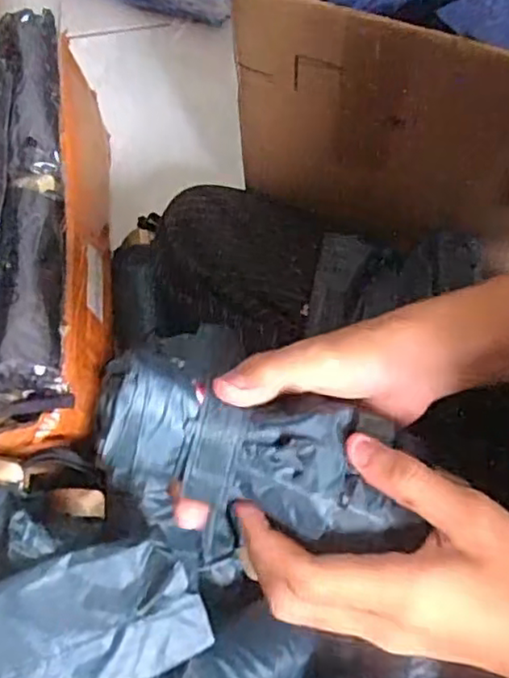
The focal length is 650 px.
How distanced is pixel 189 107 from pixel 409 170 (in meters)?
0.338

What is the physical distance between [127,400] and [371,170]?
310 millimetres

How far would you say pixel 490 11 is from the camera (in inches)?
17.25

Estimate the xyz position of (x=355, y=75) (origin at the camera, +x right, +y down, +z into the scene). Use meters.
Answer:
(0.068, -0.179, 0.414)

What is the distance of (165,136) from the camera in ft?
2.375

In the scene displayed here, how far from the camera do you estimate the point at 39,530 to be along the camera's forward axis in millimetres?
400

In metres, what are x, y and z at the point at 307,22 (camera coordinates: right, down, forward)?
(0.035, -0.203, 0.387)

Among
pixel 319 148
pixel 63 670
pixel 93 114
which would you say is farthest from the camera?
pixel 93 114

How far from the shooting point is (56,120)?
509 millimetres

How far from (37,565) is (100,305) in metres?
0.216

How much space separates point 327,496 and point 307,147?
30.4 centimetres

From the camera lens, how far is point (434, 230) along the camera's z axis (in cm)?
52.0

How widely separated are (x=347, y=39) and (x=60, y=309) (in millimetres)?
272

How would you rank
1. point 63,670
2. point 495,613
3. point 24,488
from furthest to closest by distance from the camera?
point 24,488 → point 63,670 → point 495,613

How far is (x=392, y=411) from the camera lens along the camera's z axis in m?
0.341

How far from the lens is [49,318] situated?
443 mm

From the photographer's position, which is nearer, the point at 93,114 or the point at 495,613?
the point at 495,613

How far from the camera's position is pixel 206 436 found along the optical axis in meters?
0.279

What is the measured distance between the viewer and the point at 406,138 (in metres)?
0.455

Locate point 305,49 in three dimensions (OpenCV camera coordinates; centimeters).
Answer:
(3.5, -19.6, 40.9)

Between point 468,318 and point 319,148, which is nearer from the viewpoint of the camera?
point 468,318

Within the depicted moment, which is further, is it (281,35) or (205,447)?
(281,35)

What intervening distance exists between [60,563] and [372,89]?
35.4 centimetres
